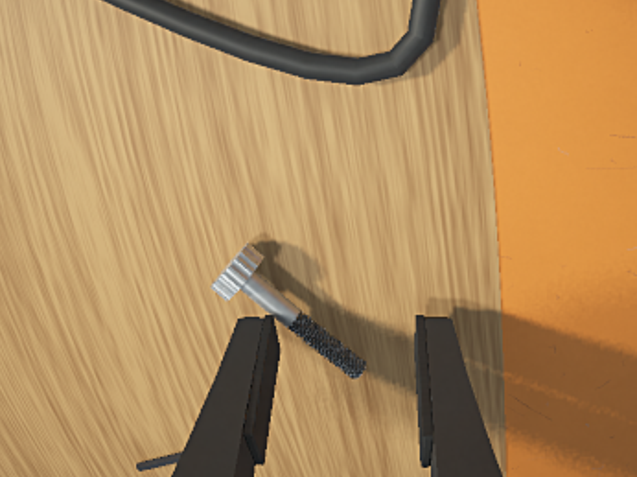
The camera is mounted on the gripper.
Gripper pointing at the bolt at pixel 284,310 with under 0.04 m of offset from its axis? Yes.
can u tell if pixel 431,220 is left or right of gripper right
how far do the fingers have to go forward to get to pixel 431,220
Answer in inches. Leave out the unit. 0.5
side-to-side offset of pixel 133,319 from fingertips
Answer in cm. left 6.4
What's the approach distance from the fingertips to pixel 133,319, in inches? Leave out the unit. 0.5
